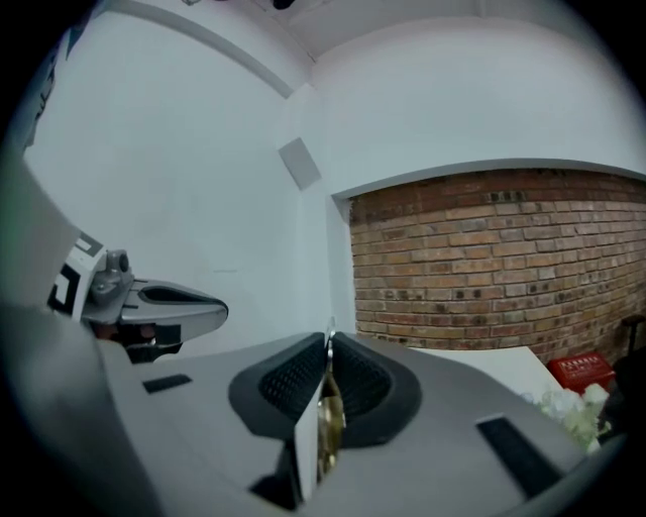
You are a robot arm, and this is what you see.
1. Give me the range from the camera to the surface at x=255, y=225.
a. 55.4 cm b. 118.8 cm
a
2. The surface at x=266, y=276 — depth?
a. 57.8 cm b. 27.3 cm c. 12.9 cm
a
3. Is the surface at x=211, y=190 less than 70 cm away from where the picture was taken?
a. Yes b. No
a
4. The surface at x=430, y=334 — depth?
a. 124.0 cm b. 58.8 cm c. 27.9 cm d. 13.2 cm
b
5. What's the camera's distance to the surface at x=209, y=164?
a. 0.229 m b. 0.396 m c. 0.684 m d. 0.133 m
b
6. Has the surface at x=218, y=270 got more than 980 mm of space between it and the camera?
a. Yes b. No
b
